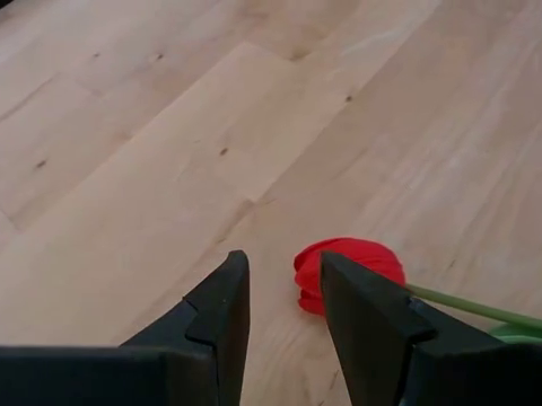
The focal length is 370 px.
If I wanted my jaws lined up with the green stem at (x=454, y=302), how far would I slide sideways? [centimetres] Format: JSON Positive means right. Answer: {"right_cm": 8.4}
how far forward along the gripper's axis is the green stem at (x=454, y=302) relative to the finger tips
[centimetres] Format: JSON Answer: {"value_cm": 4.5}
